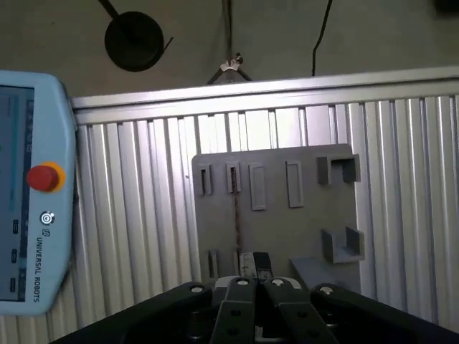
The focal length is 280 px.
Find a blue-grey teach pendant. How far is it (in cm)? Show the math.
Location: (32, 215)
Edges: (38, 73), (38, 314)
Apparent span = 314 - 73 = 241 px
Actual span: about 29.0 cm
Depth = focal length * actual span / apparent span = 280 * 29.0 / 241 = 33.7 cm
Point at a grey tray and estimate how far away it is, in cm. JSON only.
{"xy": [301, 230], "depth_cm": 36.5}
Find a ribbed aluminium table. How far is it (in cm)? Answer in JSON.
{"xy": [144, 215], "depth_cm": 37.2}
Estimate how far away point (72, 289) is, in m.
0.370
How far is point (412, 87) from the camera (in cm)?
36.8
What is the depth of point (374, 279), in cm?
37.7
